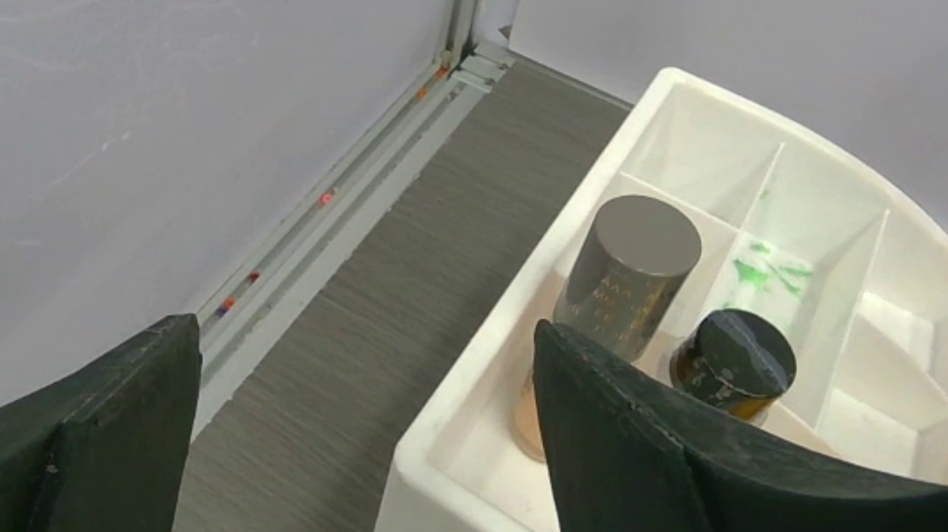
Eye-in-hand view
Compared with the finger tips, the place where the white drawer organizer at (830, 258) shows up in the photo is higher.
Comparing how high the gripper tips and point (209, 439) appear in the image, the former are higher.
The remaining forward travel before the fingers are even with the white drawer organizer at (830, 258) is 0.132 meters.
